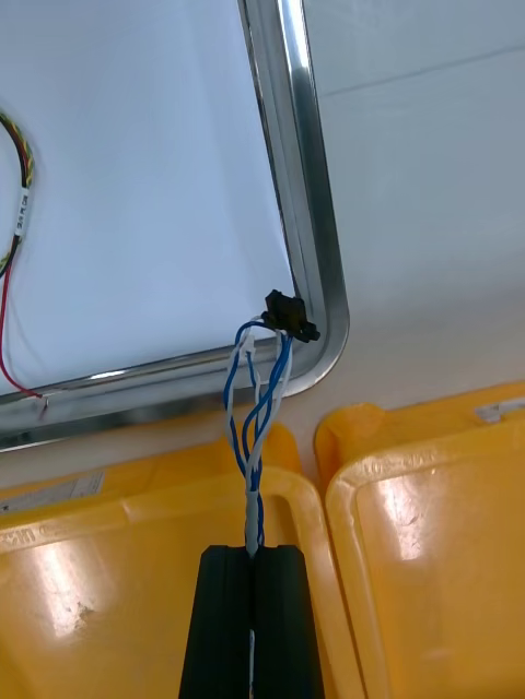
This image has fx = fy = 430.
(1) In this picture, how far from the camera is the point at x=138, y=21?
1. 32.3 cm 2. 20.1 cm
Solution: 2
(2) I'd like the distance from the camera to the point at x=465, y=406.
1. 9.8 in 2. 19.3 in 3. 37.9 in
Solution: 1
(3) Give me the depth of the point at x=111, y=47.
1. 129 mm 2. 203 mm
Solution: 2
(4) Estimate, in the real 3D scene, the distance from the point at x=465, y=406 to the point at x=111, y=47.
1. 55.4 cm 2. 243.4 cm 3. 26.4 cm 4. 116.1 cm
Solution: 3
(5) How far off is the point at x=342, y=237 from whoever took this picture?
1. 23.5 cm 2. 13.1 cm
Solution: 1
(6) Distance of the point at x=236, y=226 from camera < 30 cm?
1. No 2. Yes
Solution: 2
